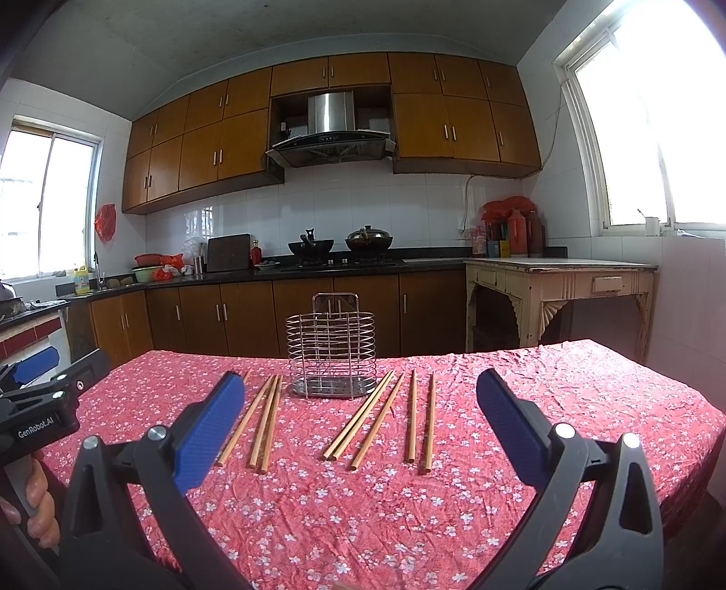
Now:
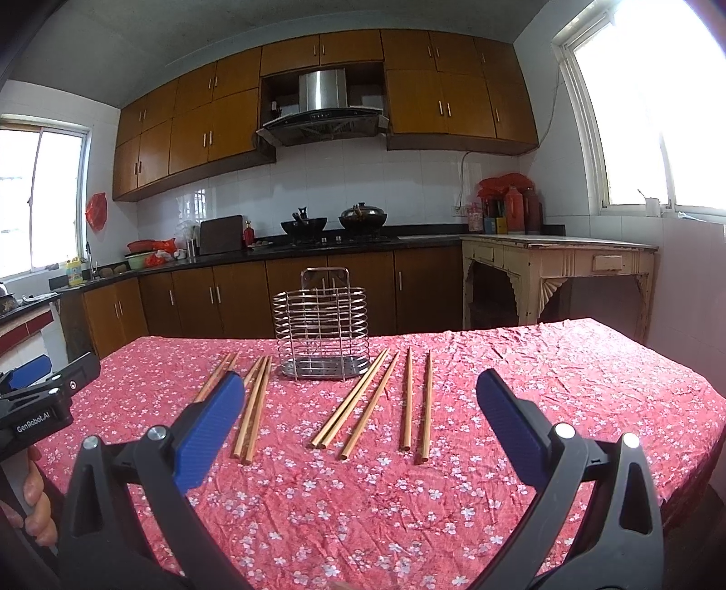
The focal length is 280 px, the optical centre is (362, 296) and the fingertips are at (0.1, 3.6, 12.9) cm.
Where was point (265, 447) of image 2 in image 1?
[279, 459]
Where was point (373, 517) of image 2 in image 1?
[380, 521]
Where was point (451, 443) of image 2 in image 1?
[452, 456]
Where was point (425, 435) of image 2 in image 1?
[428, 449]
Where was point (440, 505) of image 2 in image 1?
[441, 511]
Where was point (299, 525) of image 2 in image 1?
[312, 528]
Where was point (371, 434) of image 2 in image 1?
[378, 448]
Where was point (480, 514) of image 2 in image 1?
[477, 519]
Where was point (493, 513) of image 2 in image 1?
[490, 518]
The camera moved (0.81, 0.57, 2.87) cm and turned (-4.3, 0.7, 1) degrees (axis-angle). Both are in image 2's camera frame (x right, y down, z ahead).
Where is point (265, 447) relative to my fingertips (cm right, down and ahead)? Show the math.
Same point in image 1: (279, 459)
Lens distortion: too large to triangulate
Depth by eye ≈ 25.7 cm
Right of the camera ≈ -10.4 cm
Down from the camera ≈ 16.4 cm
From the fingertips = (right, down, depth) - fingertips = (-10.4, 16.4, 25.7) - (0.1, 3.6, 12.9) = (-10.5, 12.8, 12.8) cm
If I closed now, would that point be between the fingertips? no
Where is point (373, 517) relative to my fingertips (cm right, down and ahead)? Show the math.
Same point in image 1: (380, 521)
Lens distortion: too large to triangulate
Depth by eye ≈ 17.2 cm
Right of the camera ≈ 0.9 cm
Down from the camera ≈ 17.8 cm
From the fingertips = (right, down, depth) - fingertips = (0.9, 17.8, 17.2) - (0.1, 3.6, 12.9) = (0.8, 14.2, 4.3) cm
If I closed now, would that point be between the fingertips? no
